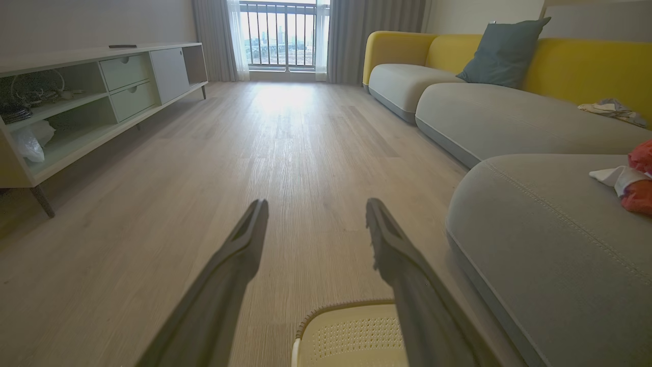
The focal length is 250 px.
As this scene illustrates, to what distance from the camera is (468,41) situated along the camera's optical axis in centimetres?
197.5

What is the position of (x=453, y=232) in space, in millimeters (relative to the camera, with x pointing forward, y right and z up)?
(686, 357, -156)

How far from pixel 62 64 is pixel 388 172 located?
146.0 cm

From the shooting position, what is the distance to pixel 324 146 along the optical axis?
1.486 metres

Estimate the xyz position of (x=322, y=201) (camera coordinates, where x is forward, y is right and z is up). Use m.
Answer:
(1.003, -0.009, -0.102)

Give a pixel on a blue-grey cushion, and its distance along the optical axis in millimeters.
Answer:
(504,50), 1521 millimeters

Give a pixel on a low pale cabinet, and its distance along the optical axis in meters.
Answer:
(102, 87), 1.102 meters

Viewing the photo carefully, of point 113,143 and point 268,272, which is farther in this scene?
point 113,143

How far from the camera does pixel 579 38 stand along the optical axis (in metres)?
1.325

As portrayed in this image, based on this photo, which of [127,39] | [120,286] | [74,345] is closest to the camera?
[74,345]

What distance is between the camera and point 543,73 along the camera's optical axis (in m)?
1.357

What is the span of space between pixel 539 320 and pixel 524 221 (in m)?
0.175

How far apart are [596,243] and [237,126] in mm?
1815

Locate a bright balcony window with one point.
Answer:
(285, 35)

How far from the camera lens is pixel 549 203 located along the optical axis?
44.2cm

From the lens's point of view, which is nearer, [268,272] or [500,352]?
[500,352]

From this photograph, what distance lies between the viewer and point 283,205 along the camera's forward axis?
0.972 metres

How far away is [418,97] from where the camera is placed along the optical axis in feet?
5.788

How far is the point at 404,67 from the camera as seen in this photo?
223.8cm

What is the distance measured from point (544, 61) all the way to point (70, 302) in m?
2.261
